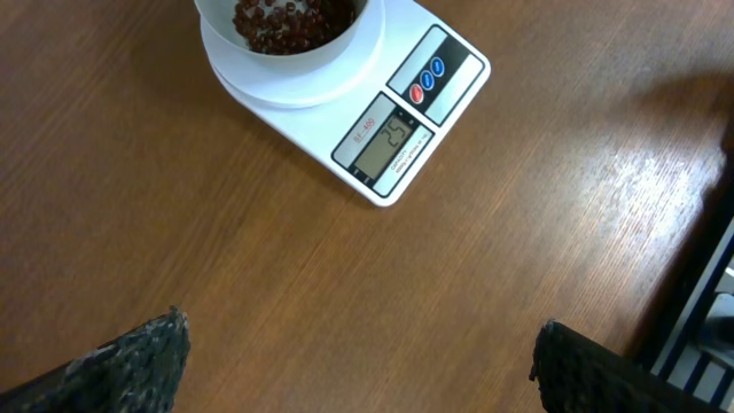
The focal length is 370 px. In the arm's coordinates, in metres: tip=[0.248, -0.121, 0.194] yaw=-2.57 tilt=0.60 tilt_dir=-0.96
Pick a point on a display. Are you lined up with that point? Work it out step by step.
Display: at (396, 131)
Where the gripper would land if lowered vertically: (373, 286)
Error right in the picture ≈ 0.018 m
Error up in the picture ≈ 0.123 m
Picture right, in the arm's axes = (cos(yaw), sin(yaw)) = (cos(-2.57), sin(-2.57)) = (-0.841, -0.541)
Picture up, in the arm's axes = (-sin(yaw), cos(yaw)) = (0.541, -0.841)
Move = error right * picture right + error up * picture up = 0.018 * (-0.841, -0.541) + 0.123 * (0.541, -0.841) = (0.051, -0.113) m
New position = tip + move = (0.248, -0.121) + (0.051, -0.113) = (0.299, -0.234) m
Distance to move = sqrt(0.051^2 + (-0.113)^2) = 0.124 m
Lined up (within 0.02 m)? 0.124 >= 0.02, so no
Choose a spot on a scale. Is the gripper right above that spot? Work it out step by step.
Scale: at (368, 110)
Where the gripper would land if lowered vertically: (373, 286)
Error right in the picture ≈ -0.004 m
Error up in the picture ≈ 0.138 m
Picture right, in the arm's axes = (cos(yaw), sin(yaw)) = (cos(-2.57), sin(-2.57)) = (-0.841, -0.541)
Picture up, in the arm's axes = (-sin(yaw), cos(yaw)) = (0.541, -0.841)
Move = error right * picture right + error up * picture up = -0.004 * (-0.841, -0.541) + 0.138 * (0.541, -0.841) = (0.078, -0.114) m
New position = tip + move = (0.248, -0.121) + (0.078, -0.114) = (0.326, -0.235) m
Distance to move = sqrt(0.078^2 + (-0.114)^2) = 0.138 m
Lined up (within 0.02 m)? 0.138 >= 0.02, so no
